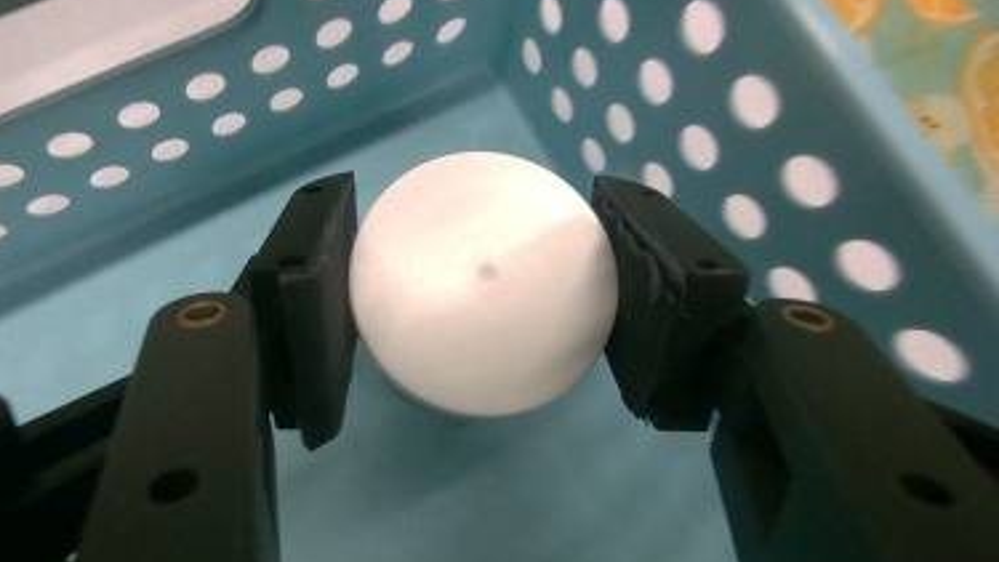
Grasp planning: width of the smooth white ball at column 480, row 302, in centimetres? Maybe 4.2 centimetres.
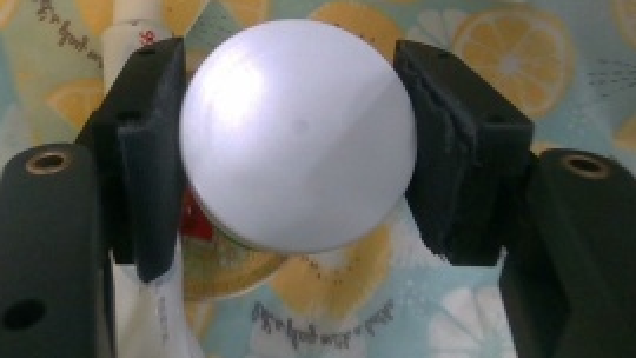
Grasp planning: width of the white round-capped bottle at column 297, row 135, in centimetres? Maybe 3.8 centimetres.
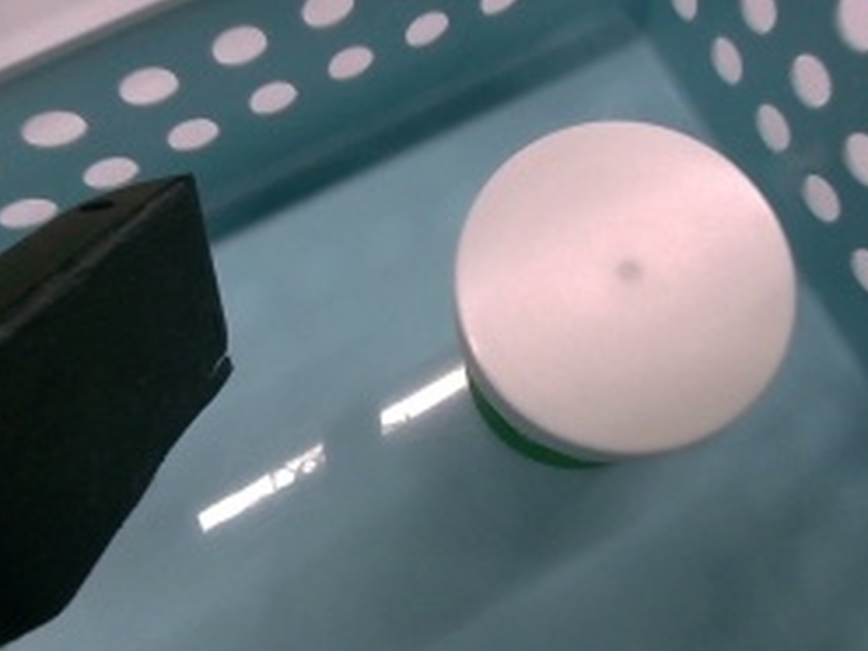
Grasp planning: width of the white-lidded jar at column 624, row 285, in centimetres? Maybe 3.9 centimetres.
